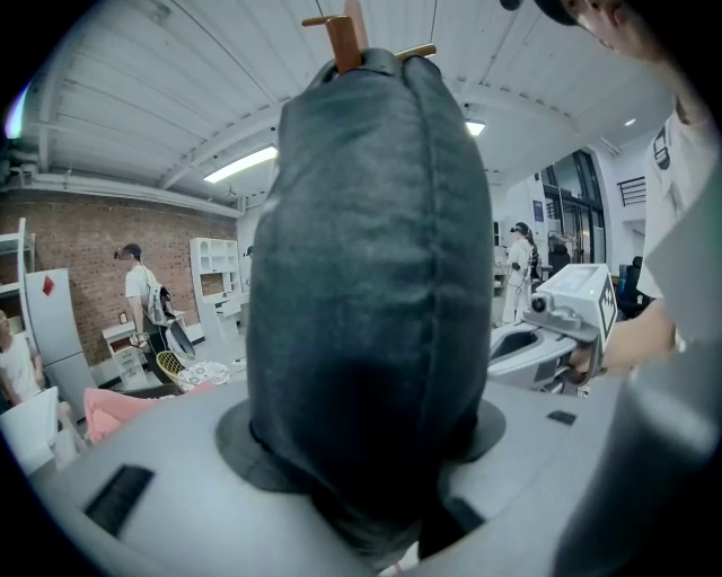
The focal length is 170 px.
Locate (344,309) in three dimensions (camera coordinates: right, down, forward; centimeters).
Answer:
(-0.6, 0.9, 7.6)

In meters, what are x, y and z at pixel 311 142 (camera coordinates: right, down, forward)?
(-0.026, -0.082, 0.077)

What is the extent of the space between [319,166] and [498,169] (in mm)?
4057

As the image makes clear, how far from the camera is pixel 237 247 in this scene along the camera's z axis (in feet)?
9.50

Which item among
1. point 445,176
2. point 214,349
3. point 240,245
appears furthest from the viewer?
point 240,245

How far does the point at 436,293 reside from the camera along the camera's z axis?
7.6 cm

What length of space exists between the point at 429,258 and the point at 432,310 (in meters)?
0.03

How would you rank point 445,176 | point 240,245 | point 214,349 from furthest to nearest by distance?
point 240,245 > point 214,349 > point 445,176

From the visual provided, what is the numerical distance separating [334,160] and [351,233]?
0.140 ft

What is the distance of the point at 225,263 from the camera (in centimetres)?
260.6

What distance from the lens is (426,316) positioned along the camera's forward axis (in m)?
0.08

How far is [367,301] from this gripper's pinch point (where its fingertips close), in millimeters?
58

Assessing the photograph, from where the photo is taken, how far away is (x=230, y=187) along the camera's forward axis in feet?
6.30

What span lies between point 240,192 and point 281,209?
12.151 feet

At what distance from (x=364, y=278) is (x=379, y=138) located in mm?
80

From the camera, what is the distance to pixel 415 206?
0.08 meters

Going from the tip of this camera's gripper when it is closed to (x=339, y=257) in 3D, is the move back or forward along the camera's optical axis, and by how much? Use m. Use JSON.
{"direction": "back", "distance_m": 0.033}

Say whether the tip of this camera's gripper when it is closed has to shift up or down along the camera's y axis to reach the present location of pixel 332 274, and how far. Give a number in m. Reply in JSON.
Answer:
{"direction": "up", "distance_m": 0.060}

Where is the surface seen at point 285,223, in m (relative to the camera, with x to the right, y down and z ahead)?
(-0.036, -0.032, 0.077)

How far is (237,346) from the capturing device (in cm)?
214.0

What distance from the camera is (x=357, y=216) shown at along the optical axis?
77mm

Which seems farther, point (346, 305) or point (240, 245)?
point (240, 245)

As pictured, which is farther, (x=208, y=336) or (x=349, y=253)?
(x=208, y=336)

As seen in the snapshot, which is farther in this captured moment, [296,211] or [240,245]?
[240,245]

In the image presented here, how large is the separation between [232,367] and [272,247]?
232.9cm

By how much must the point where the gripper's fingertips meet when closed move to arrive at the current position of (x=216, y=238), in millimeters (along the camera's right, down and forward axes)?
(-2662, -992, 2444)

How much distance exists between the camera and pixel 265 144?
5.013 ft
